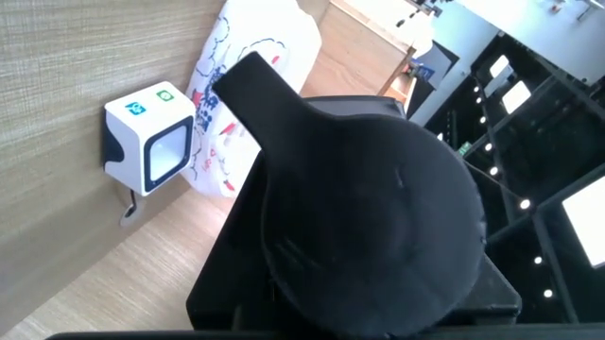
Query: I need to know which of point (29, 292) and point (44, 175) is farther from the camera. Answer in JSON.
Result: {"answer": "point (29, 292)"}
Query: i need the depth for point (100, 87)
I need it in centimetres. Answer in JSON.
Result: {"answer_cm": 30.4}
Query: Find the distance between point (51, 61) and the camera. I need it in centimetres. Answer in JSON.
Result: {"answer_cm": 24.4}
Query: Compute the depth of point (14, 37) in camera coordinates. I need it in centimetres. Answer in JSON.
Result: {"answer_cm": 21.0}
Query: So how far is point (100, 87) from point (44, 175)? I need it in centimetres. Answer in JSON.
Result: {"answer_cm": 10.8}
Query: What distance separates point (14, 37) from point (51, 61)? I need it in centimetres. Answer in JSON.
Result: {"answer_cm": 3.4}
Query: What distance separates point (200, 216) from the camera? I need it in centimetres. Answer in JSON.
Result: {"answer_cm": 68.7}
